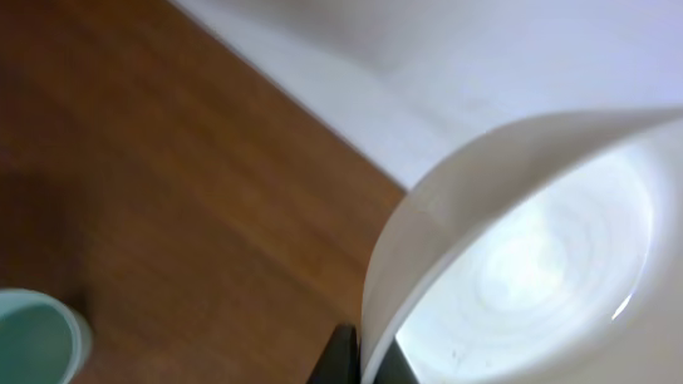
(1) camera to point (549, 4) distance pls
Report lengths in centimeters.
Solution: Approximately 24.3 centimeters.
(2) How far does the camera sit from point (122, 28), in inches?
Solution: 16.4 inches.
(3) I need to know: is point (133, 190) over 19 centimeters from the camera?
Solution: Yes
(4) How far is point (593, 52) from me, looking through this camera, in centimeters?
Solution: Close to 25.4 centimeters.
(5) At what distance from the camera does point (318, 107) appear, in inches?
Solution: It's roughly 17.1 inches from the lens.
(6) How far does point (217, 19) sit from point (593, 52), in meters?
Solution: 0.345 meters or so.
